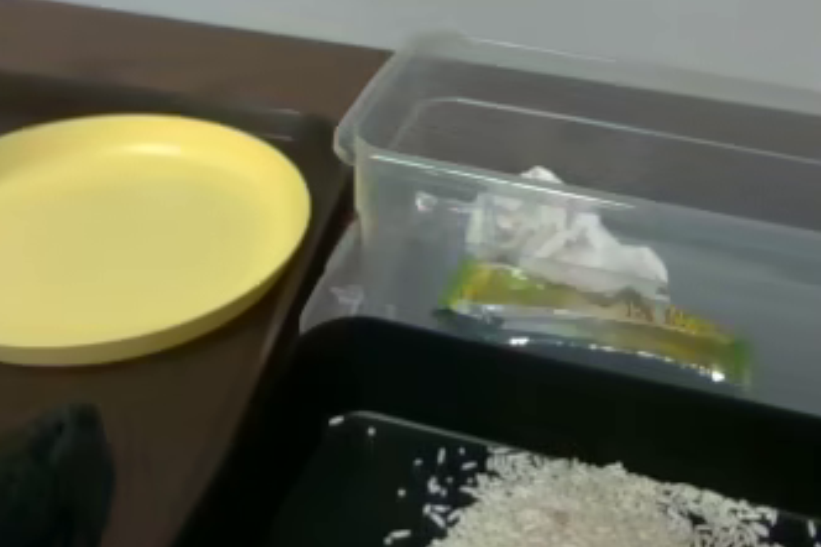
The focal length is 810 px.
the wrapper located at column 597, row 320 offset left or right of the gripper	44 millimetres right.
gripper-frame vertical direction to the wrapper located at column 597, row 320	Down.
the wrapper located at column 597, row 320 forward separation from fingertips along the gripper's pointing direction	210 millimetres.
